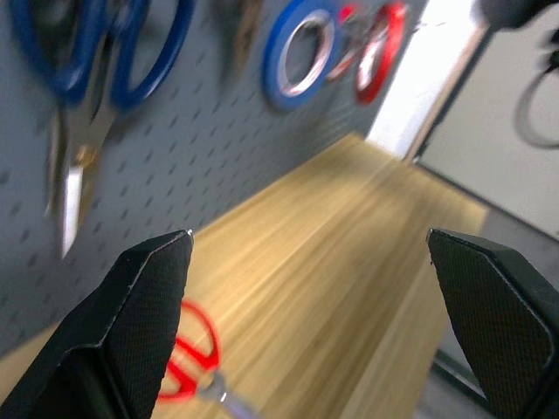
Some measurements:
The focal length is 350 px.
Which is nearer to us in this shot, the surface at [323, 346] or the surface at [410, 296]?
The surface at [323, 346].

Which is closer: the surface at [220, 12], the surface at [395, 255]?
The surface at [220, 12].

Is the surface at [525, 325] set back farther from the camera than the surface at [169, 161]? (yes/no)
No.

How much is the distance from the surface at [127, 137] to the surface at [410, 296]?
36.0 cm.

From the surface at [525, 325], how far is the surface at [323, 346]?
30.2 cm.

